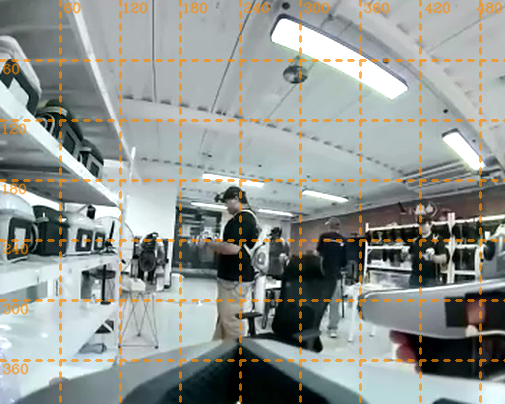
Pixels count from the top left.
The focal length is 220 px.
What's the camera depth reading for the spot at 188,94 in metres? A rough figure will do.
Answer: Along the camera's viewing axis, the spot at 188,94 is 2.3 metres out.
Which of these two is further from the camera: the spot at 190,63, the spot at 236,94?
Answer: Out of the spot at 190,63 and the spot at 236,94, the one further from the camera is the spot at 236,94.
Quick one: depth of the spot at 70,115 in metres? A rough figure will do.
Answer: The distance between the lens and the spot at 70,115 is 0.7 metres.
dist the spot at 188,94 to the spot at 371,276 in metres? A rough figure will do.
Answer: The vector from the spot at 188,94 to the spot at 371,276 has a length of 4.7 metres.
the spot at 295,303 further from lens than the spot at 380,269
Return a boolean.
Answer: false
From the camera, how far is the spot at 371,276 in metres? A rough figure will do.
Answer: The spot at 371,276 appears at a camera distance of 4.2 metres.
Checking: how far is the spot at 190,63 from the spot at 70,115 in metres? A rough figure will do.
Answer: The estimated distance from the spot at 70,115 to the spot at 190,63 is 1.5 metres.
